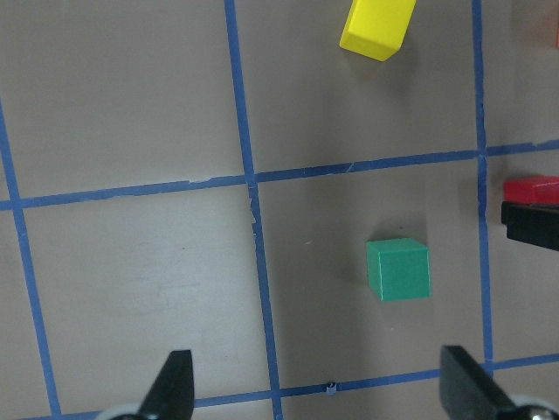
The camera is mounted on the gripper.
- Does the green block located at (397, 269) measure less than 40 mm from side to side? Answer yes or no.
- No
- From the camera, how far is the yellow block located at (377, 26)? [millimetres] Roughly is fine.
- 354 mm
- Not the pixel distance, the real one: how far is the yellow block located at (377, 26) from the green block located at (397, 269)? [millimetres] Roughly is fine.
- 219 mm
